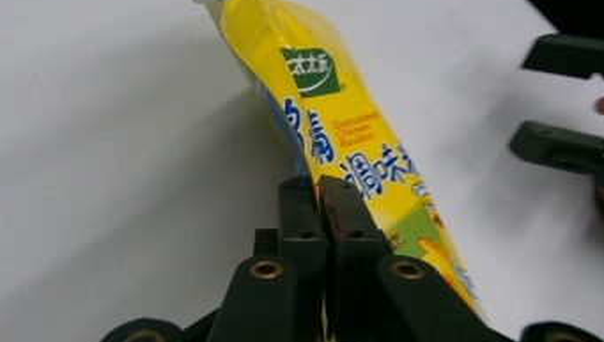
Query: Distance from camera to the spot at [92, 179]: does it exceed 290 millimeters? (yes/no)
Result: No
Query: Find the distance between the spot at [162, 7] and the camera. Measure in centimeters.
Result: Its depth is about 19.3 centimeters.
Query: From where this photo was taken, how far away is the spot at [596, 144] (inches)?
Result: It's about 7.7 inches away.
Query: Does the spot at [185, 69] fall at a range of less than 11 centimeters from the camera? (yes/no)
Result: No
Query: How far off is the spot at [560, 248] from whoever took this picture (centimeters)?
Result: Around 25.0 centimeters.
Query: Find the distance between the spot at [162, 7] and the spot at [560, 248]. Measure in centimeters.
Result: Somewhere around 27.4 centimeters.
